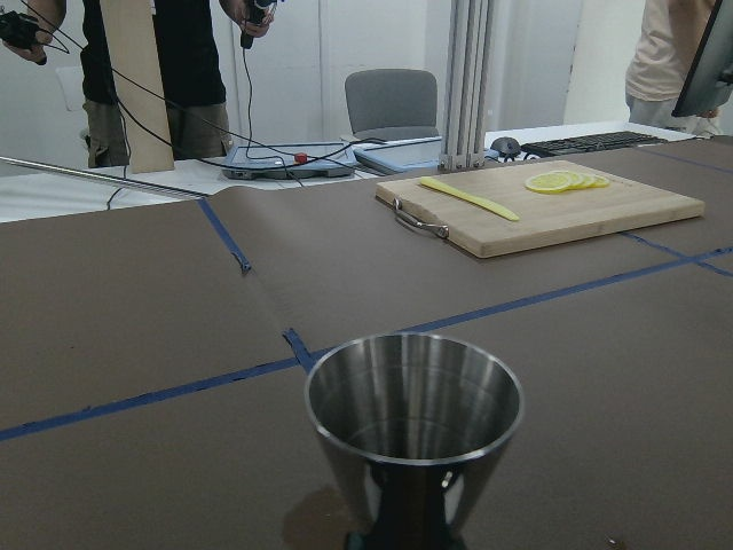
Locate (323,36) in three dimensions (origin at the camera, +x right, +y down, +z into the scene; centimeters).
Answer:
(-20.6, -114.9, 252.8)

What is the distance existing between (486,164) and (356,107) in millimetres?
1531

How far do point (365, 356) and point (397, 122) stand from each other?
220.8 cm

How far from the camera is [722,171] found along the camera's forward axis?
2.773ft

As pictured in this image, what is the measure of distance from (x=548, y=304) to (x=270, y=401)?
0.803 feet

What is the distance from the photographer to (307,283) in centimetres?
47.1

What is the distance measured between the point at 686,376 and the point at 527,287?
14.9 centimetres

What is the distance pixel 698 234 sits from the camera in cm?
59.0

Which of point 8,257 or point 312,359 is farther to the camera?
point 8,257

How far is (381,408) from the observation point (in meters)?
0.224

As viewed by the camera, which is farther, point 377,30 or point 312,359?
point 377,30

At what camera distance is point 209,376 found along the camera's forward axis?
34.8cm

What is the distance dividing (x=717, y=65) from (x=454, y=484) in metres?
1.331

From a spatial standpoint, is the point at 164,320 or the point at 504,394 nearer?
the point at 504,394

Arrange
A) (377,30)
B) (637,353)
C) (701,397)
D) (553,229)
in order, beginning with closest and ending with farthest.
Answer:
1. (701,397)
2. (637,353)
3. (553,229)
4. (377,30)

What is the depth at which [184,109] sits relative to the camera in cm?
150.4

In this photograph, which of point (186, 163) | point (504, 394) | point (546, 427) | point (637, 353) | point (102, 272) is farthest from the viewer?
point (186, 163)

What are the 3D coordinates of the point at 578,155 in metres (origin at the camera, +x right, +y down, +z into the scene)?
(0.372, -0.215, 0.934)

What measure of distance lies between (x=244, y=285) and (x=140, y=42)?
88.9 centimetres

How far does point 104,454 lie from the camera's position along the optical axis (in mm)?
284

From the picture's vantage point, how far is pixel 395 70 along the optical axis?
2254 millimetres

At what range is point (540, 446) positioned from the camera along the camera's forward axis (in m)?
0.292

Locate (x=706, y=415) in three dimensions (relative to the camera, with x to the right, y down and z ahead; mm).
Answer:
(202, 82, 316)
